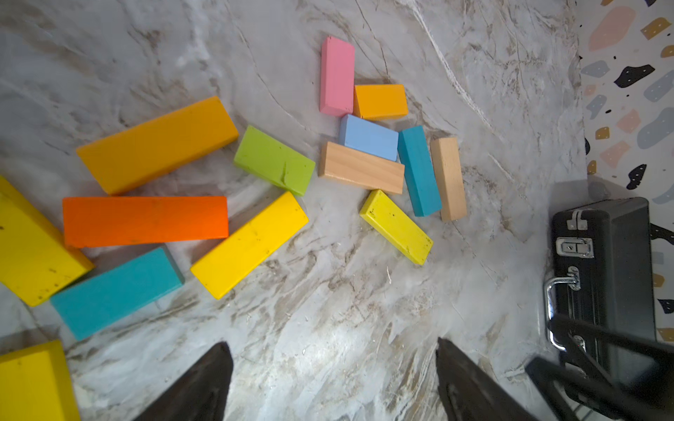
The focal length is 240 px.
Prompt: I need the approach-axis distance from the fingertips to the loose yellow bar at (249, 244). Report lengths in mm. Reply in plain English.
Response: Estimated 93 mm.

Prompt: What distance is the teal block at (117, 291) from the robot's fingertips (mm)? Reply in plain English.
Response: About 147 mm from the teal block at (117, 291).

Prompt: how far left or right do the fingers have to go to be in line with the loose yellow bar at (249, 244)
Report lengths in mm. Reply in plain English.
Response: About 64 mm left, I think.

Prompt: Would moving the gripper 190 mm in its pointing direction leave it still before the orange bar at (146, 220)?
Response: no

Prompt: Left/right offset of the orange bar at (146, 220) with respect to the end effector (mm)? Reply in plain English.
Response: Around 124 mm left.

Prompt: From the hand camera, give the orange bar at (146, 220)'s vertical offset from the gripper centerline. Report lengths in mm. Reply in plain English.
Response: Moving 17 mm up aligns it.

